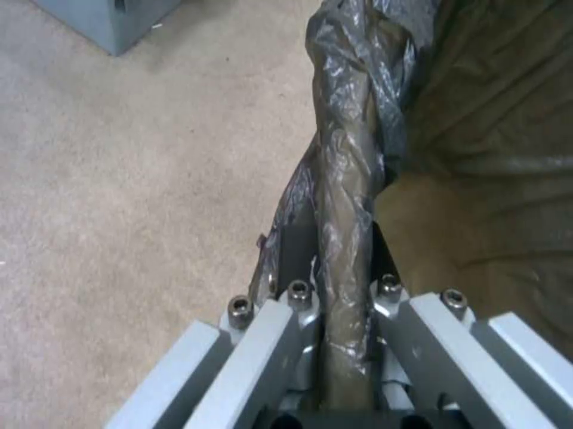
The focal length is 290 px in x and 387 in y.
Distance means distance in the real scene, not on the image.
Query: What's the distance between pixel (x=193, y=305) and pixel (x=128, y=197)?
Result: 0.158 m
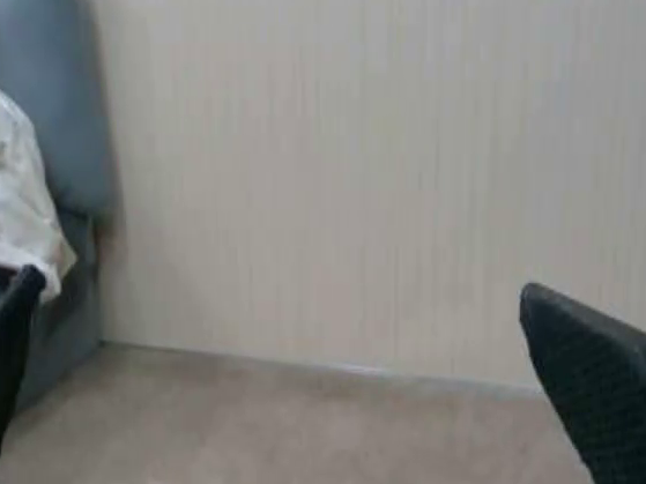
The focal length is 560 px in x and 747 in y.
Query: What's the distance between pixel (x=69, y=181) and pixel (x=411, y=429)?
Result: 0.765 m
